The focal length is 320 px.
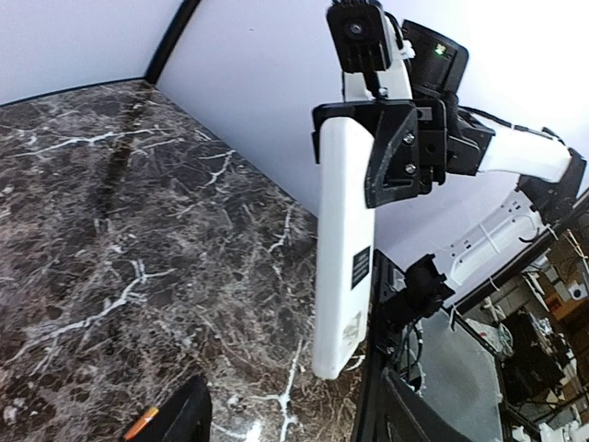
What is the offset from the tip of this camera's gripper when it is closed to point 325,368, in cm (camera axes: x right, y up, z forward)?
(1.7, -2.0, 5.5)

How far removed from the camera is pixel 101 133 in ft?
1.465

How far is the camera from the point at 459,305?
2.482 ft

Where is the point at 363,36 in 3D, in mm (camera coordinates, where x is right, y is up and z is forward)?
(48, 116, 170)

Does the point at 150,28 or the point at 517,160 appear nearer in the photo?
the point at 517,160

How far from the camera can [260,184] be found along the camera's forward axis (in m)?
0.640

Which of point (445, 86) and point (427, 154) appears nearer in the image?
point (427, 154)

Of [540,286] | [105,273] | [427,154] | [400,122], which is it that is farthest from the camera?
[540,286]

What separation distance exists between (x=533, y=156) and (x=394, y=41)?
270 mm

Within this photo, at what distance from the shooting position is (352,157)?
0.141m

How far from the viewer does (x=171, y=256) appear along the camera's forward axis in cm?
38.4

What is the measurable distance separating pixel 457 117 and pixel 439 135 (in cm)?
12.6

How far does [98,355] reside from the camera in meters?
0.245

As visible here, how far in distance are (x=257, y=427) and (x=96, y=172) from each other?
0.390 meters

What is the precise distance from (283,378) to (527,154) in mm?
412

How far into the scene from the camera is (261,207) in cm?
58.3

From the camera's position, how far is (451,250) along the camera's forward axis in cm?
47.3

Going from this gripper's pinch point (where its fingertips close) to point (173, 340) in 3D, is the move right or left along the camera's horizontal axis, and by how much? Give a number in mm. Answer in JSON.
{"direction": "left", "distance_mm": 124}

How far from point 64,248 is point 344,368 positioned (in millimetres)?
403

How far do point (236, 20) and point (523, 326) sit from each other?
3819mm

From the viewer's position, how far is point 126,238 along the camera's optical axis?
0.358m

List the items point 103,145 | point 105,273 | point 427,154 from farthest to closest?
point 103,145, point 105,273, point 427,154

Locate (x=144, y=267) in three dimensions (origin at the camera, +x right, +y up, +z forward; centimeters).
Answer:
(-17.0, -5.4, 34.7)

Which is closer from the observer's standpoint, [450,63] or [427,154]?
[427,154]

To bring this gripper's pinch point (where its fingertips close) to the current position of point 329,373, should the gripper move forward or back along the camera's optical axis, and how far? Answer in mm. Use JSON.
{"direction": "forward", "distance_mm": 55}

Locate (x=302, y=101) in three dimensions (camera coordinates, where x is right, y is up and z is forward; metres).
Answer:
(0.034, 0.266, 0.664)

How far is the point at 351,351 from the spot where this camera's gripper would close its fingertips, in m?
0.077
